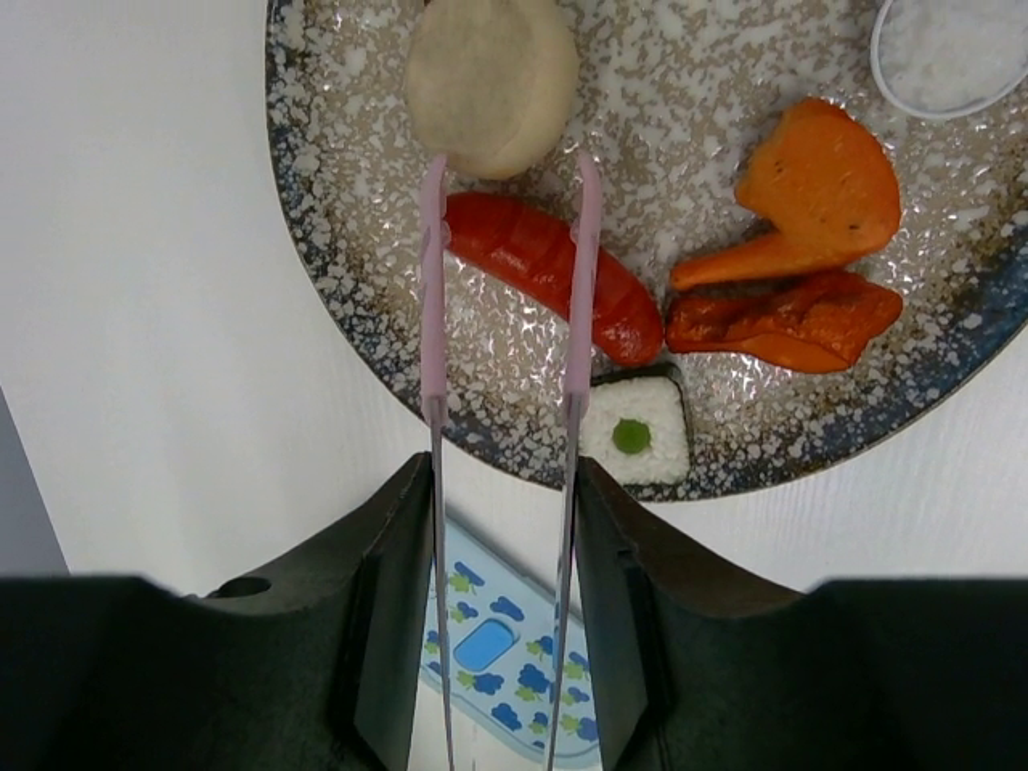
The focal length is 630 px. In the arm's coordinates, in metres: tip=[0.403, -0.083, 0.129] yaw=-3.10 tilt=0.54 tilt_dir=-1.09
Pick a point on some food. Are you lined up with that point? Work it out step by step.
Food: at (490, 63)
Where the gripper would land: (580, 338)
Error right in the picture ≈ -0.025 m
Error up in the picture ≈ 0.094 m
Picture right, in the arm's axes = (cos(yaw), sin(yaw)) = (cos(-3.10), sin(-3.10)) = (-0.999, -0.042)
Picture up, in the arm's axes = (-sin(yaw), cos(yaw)) = (0.042, -0.999)
Move = error right × picture right + error up × picture up = -0.025 × (-0.999, -0.042) + 0.094 × (0.042, -0.999) = (0.029, -0.093) m
Goal = tip + move = (0.403, -0.083) + (0.029, -0.093) = (0.432, -0.176) m
Distance to move = √(0.029² + (-0.093)²) = 0.097 m
Lined up (within 0.02 m)? 0.097 ≥ 0.02, so no
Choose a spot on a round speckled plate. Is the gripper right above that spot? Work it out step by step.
Round speckled plate: at (686, 79)
Where the gripper would land: (580, 338)
Error right in the picture ≈ 0.031 m
Error up in the picture ≈ 0.093 m
Picture right, in the arm's axes = (cos(yaw), sin(yaw)) = (cos(-3.10), sin(-3.10)) = (-0.999, -0.042)
Picture up, in the arm's axes = (-sin(yaw), cos(yaw)) = (0.042, -0.999)
Move = error right × picture right + error up × picture up = 0.031 × (-0.999, -0.042) + 0.093 × (0.042, -0.999) = (-0.027, -0.094) m
Goal = tip + move = (0.403, -0.083) + (-0.027, -0.094) = (0.376, -0.177) m
Distance to move = √((-0.027)² + (-0.094)²) = 0.098 m
Lined up (within 0.02 m)? 0.098 ≥ 0.02, so no
